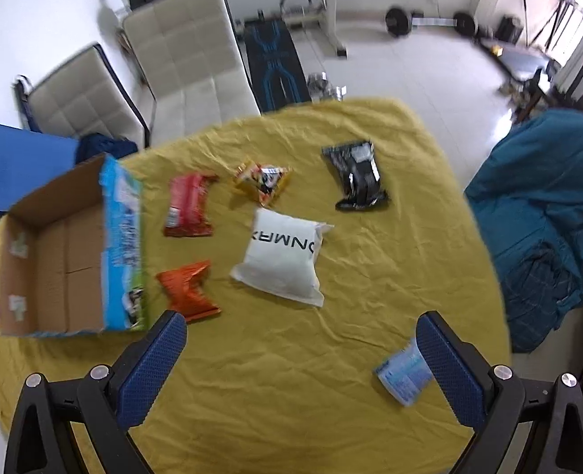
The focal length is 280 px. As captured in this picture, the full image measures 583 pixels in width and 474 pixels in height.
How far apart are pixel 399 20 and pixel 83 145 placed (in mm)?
2130

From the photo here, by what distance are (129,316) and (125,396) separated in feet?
0.982

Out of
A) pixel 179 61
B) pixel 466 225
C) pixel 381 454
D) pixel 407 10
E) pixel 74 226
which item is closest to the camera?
pixel 381 454

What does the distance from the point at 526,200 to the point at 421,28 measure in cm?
202.2

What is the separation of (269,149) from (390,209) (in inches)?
8.41

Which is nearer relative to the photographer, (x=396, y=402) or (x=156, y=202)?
(x=396, y=402)

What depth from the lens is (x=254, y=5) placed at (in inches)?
55.77

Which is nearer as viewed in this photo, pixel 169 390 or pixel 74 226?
pixel 169 390

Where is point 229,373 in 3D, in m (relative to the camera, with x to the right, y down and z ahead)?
(-0.085, 0.184, 0.336)

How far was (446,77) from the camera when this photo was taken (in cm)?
142.7

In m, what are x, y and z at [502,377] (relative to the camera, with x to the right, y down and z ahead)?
(0.070, 0.048, 0.063)

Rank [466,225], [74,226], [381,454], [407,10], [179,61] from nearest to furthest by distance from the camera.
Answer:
[381,454]
[466,225]
[74,226]
[179,61]
[407,10]

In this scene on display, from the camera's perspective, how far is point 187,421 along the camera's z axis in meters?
0.315

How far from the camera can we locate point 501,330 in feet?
1.034

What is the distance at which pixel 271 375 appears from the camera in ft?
1.090

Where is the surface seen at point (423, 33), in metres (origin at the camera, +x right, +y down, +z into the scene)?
(1.066, -1.666, 1.616)

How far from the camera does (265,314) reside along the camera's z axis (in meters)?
0.361

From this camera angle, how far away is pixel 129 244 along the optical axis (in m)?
0.354

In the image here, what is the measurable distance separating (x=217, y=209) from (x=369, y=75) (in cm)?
150.4

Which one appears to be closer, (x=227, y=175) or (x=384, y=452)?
(x=384, y=452)

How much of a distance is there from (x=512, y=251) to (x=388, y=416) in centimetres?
55.6

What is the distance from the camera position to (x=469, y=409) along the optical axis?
0.065 metres

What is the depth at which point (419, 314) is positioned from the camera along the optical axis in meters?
0.334
